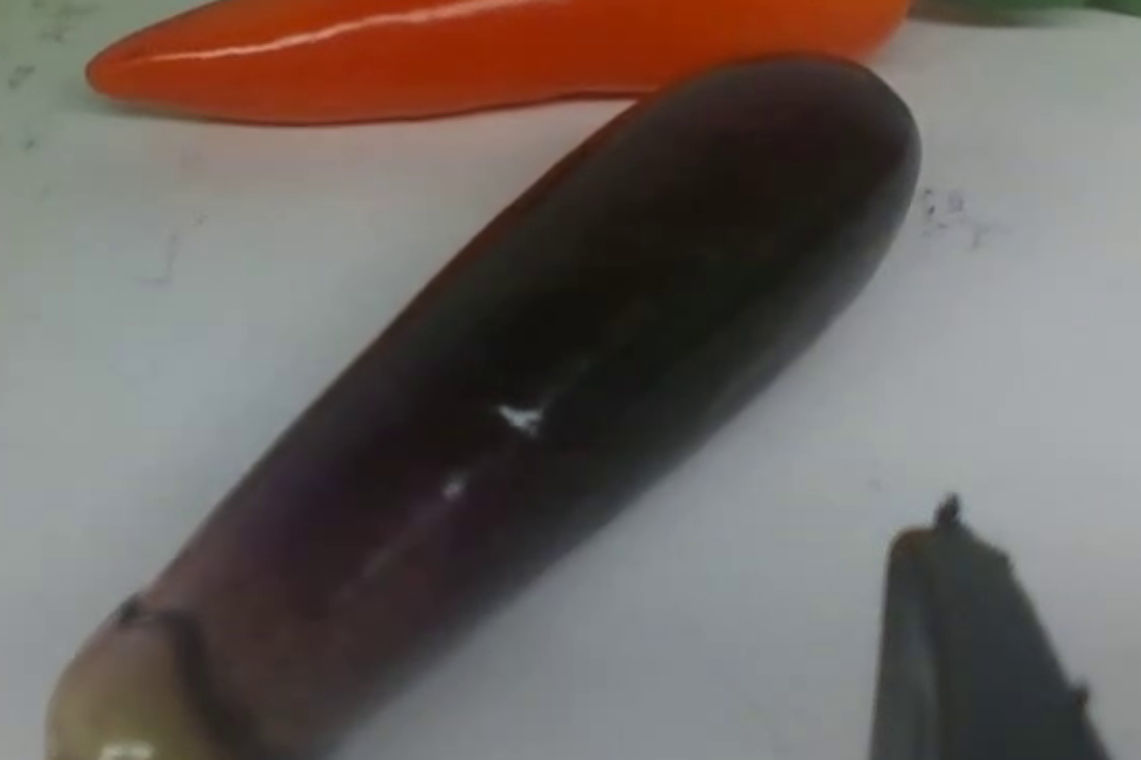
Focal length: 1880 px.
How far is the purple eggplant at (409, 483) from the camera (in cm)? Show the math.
Real size ≈ 3.6 cm
Opposite edges: (324, 390), (514, 599)
Apparent size = √((514 − 324)² + (599 − 390)²) = 282 px
Distance from the camera = focal length × real size ÷ apparent size = 1880 × 3.6 ÷ 282 = 24.0 cm
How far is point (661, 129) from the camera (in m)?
0.269
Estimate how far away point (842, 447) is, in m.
0.278
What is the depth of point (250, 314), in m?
0.300
